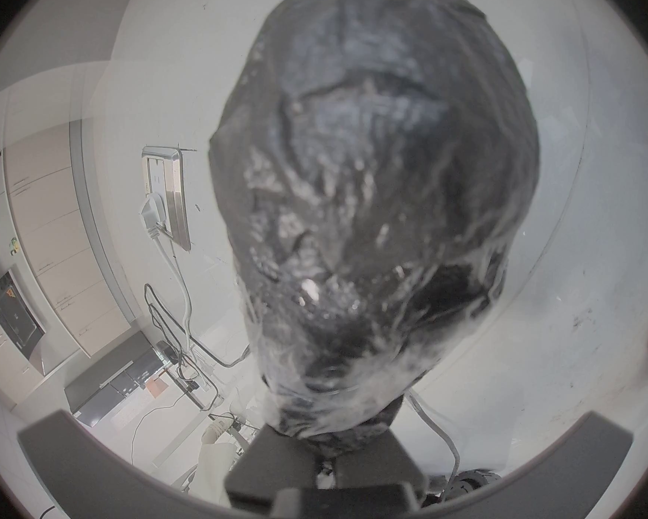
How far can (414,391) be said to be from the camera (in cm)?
14.7

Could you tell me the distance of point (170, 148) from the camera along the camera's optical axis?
0.152 meters

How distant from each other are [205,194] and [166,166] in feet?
0.269

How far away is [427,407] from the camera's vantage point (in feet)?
0.491

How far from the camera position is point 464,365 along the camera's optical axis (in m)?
0.114

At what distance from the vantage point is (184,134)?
0.137 meters

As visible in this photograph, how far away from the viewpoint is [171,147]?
0.497 feet

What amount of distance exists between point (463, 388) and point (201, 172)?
297 mm

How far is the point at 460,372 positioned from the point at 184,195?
0.304 meters

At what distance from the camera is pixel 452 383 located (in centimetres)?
12.5

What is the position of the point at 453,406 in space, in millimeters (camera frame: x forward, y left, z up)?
(135, -127, -142)

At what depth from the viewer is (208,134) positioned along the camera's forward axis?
12.5 centimetres

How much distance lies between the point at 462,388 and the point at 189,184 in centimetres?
31.4

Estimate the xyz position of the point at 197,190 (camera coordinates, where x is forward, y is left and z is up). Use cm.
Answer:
(15.7, 12.0, 6.6)

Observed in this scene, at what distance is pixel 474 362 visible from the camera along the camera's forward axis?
10.9cm

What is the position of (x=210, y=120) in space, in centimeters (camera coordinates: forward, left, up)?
(11.9, 9.0, 11.1)
